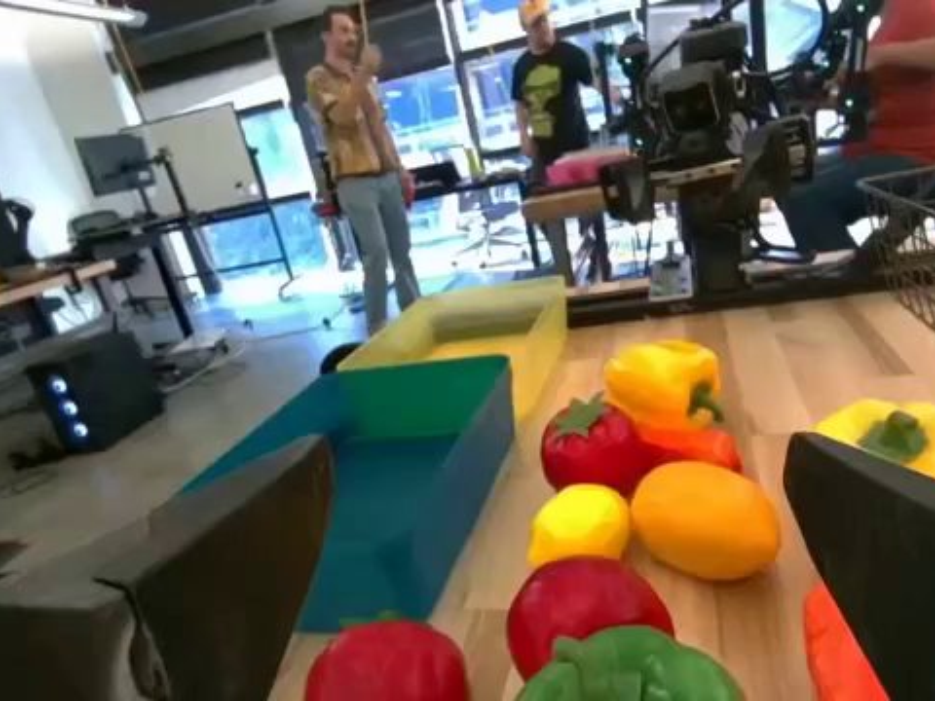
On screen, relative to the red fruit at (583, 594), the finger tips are higher.
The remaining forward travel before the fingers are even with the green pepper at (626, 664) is 6.0 cm.
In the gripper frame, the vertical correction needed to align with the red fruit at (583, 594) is 12.4 cm down.
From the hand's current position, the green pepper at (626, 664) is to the right.
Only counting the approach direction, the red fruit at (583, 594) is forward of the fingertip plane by 11.3 cm.
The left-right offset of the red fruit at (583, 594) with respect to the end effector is 2.3 cm to the right.
